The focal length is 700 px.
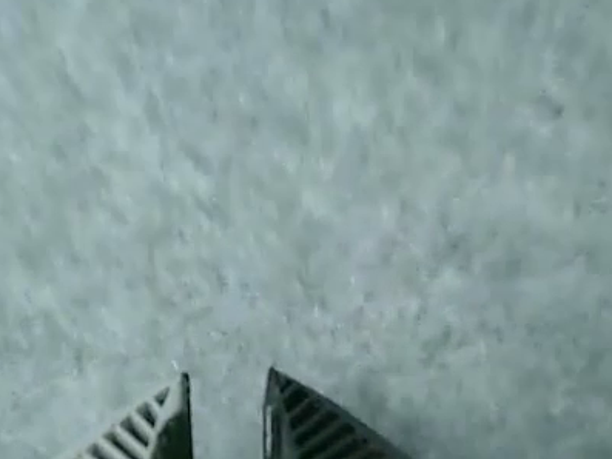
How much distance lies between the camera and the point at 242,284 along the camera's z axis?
179mm

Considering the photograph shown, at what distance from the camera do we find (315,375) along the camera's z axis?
0.174 metres

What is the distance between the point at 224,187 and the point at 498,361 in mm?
82

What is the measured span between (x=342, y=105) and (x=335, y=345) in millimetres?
65

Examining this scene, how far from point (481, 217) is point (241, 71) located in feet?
0.247

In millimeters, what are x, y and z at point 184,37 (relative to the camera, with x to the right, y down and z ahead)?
(-34, -54, 197)

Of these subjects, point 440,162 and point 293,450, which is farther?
point 440,162

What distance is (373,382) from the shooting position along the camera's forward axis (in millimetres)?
173

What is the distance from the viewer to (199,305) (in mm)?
177

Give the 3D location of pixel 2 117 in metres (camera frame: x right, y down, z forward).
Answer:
(-0.084, -0.031, 0.189)

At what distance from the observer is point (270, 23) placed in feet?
0.650

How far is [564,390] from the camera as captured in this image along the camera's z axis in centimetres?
16.8

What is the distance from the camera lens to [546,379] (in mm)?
169

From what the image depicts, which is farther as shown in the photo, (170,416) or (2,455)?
(2,455)

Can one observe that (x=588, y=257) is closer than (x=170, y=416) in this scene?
No

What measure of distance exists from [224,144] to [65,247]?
0.050 metres

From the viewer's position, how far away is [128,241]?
18.1 centimetres

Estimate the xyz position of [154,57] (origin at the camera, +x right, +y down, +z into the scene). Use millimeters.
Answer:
(-42, -48, 195)

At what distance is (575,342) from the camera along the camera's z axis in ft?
0.561

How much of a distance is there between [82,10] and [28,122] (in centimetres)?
3.6
